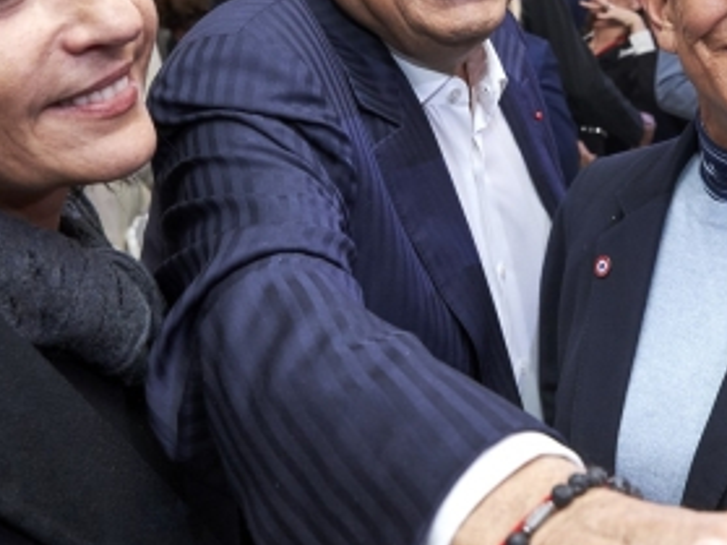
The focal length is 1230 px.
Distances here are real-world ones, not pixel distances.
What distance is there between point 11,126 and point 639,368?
32.6 inches

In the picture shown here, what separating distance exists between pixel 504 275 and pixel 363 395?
94cm

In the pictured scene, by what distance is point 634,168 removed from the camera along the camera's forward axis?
68.0 inches

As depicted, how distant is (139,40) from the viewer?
116 cm

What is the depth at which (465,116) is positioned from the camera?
5.70 feet

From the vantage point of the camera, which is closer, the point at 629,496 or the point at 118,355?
the point at 629,496

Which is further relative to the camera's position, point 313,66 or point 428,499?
point 313,66

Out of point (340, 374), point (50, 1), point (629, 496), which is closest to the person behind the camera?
point (629, 496)

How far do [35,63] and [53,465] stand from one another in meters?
0.34

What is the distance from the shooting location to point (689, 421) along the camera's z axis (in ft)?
4.78

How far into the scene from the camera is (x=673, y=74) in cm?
304

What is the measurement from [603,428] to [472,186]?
0.41m

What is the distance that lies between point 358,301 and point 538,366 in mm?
884

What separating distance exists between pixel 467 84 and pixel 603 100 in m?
1.95

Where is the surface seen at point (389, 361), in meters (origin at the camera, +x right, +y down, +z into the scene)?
(0.02, 0.06, 0.89)

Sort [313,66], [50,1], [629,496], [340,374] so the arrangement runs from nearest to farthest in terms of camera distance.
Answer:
[629,496] → [340,374] → [50,1] → [313,66]

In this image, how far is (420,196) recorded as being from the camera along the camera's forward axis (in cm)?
154

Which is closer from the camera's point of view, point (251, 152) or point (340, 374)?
point (340, 374)

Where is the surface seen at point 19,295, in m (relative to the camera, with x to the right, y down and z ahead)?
(-0.31, 0.02, 1.14)

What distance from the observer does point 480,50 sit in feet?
5.93

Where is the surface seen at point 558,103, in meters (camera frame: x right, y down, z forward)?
(0.38, -0.33, 2.33)

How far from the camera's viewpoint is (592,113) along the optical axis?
3.63 m

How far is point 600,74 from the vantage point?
363 cm
